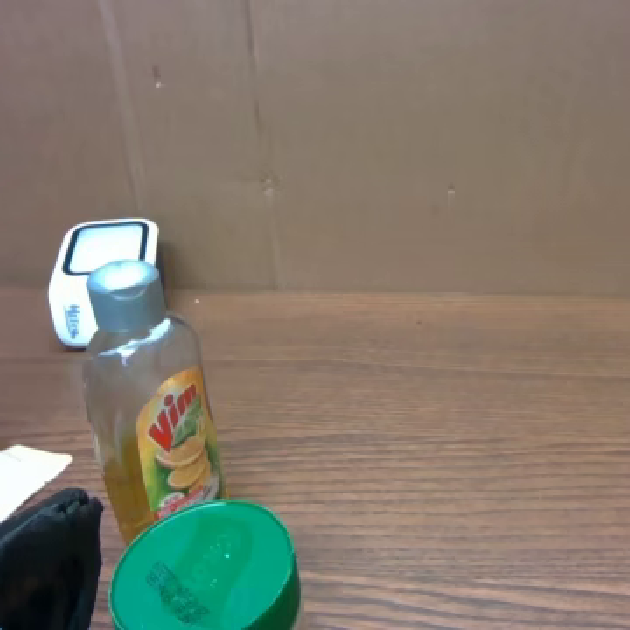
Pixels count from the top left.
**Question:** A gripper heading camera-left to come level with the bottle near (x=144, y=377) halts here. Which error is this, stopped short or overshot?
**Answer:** stopped short

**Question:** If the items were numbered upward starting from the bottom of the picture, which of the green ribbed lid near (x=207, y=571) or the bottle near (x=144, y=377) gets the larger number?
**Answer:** the bottle

